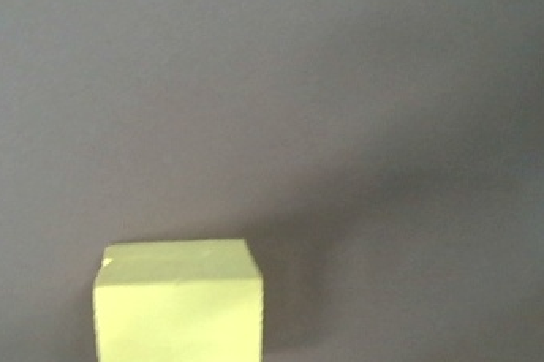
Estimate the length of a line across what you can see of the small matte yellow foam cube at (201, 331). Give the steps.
Real size ≈ 6.1 cm
Edges: (96, 335), (262, 330)
Size in pixels = √((262 − 96)² + (335 − 330)²) = 166 px
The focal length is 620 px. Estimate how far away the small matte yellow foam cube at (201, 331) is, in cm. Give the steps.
Depth = focal length × real size / size in pixels = 620 × 6.1 / 166 = 22.8 cm
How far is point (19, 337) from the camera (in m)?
0.286
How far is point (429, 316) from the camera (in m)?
0.294
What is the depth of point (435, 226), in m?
0.283
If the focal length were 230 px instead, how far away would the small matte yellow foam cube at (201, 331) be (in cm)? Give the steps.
Depth = focal length × real size / size in pixels = 230 × 6.1 / 166 = 8.5 cm
